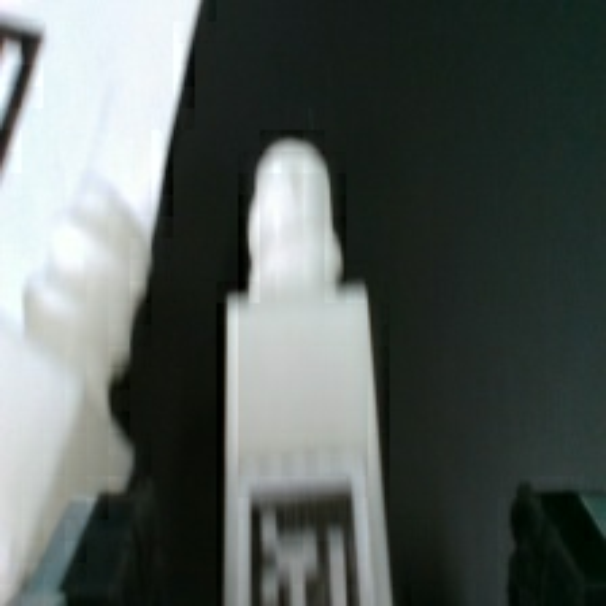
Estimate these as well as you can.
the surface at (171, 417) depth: 13.1cm
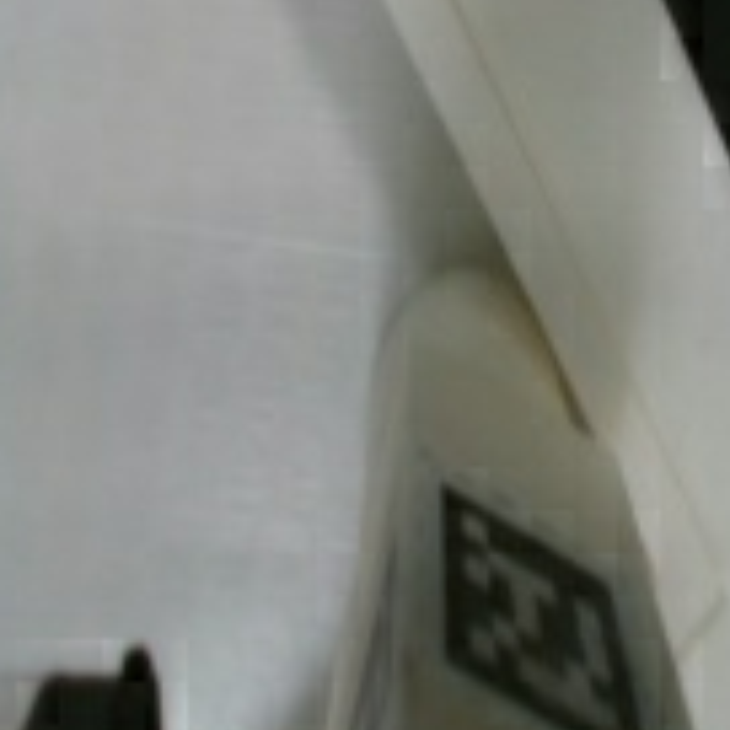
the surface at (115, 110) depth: 13.9cm
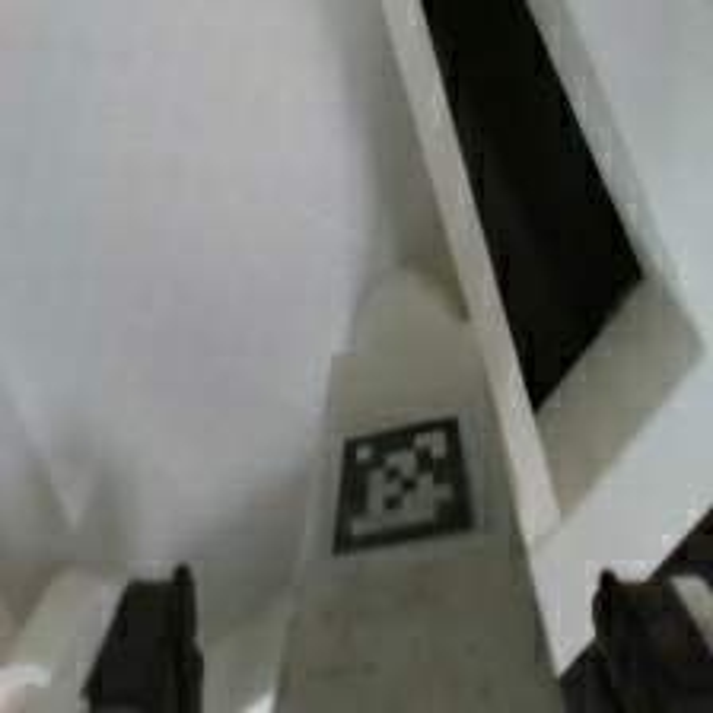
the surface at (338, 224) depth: 13.1cm
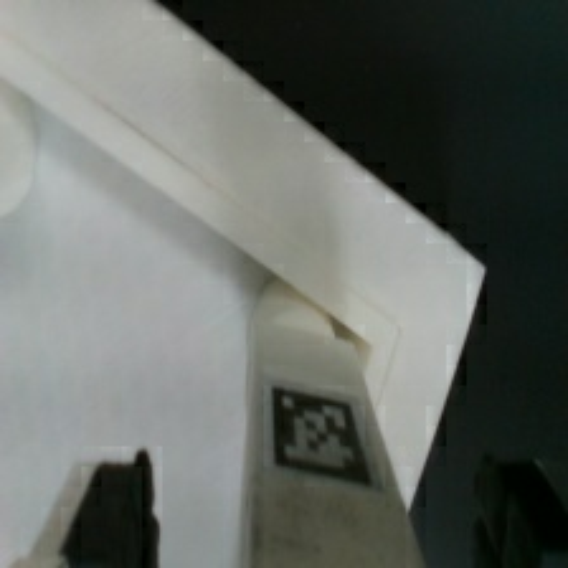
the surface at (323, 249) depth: 12.3cm
